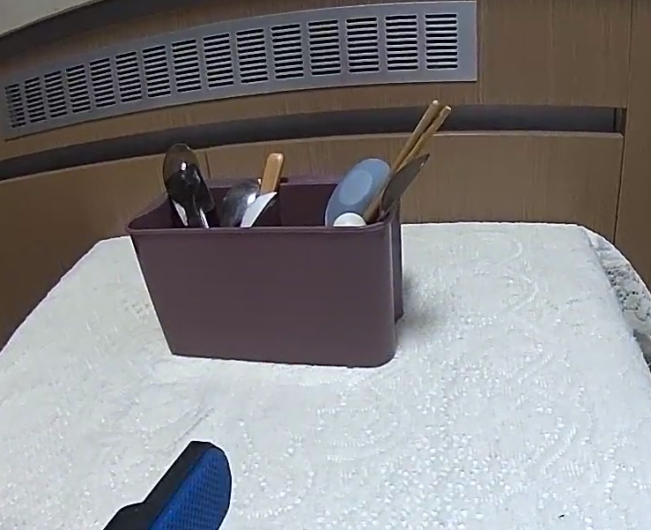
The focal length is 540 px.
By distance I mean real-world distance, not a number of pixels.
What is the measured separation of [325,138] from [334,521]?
1.291 feet

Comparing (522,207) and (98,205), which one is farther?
(98,205)

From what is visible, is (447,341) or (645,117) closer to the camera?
(447,341)

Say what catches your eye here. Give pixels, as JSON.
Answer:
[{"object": "cloth", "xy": [635, 294]}]

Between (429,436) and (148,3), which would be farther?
(148,3)

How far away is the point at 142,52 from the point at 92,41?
2.80 inches

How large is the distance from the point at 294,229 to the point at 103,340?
0.23 metres

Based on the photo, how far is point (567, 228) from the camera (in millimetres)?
509

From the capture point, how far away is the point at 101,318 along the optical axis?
0.47 meters

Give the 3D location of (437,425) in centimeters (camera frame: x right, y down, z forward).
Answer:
(6.4, 9.5, 30.6)

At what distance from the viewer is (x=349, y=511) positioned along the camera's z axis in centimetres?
26.1

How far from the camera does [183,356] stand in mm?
406

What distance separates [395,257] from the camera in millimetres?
379

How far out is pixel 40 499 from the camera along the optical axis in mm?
290

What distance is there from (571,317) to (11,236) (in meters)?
0.73

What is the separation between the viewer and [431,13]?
0.47m

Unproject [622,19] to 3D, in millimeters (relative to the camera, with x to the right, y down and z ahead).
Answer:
(270, -242, 425)

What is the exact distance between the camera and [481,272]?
0.46 meters
